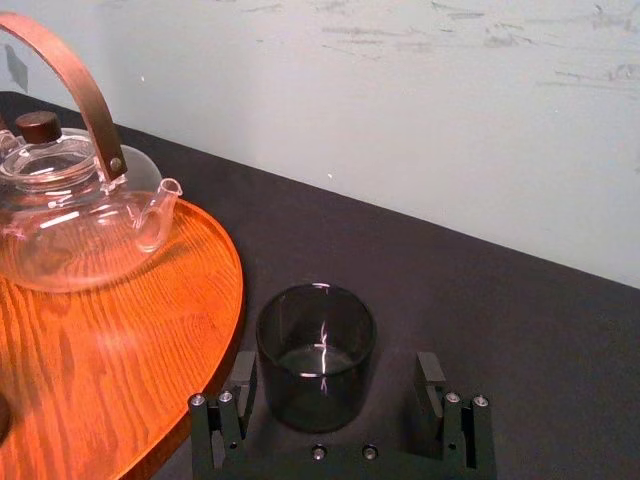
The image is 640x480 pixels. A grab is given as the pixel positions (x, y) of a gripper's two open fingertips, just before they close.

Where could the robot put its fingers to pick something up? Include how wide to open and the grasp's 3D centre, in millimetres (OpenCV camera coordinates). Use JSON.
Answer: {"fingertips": [[242, 357], [390, 356]], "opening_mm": 88, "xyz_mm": [-4, 66, 235]}

